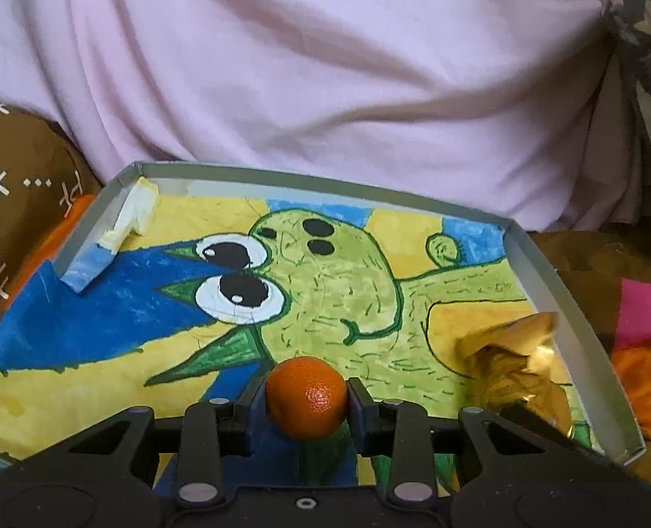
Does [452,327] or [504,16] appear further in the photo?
[504,16]

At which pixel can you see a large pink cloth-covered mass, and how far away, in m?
(302, 69), 0.276 m

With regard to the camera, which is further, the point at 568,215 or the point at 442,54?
the point at 568,215

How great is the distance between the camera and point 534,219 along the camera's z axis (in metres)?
0.337

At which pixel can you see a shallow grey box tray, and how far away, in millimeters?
(543, 275), 277 millimeters

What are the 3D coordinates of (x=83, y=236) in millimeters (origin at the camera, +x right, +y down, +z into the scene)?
(-156, -21, 201)

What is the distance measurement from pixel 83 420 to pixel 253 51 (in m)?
0.291

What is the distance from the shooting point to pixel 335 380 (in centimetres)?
13.2

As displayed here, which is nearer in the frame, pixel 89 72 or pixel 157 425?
pixel 157 425

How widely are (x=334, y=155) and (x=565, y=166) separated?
271 millimetres

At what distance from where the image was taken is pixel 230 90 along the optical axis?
0.271 m

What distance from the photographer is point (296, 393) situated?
0.415ft

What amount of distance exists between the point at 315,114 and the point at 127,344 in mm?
223

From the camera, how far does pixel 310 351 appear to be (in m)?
0.202

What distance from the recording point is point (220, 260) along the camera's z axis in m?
0.246

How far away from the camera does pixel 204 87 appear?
0.873ft

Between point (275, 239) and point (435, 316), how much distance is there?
12.9 centimetres

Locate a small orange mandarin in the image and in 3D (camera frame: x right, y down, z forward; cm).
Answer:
(306, 397), at (-0.7, 4.8, 12.5)

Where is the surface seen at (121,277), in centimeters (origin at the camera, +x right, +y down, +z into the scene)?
(-13.3, 0.7, 21.4)

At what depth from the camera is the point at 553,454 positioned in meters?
0.062
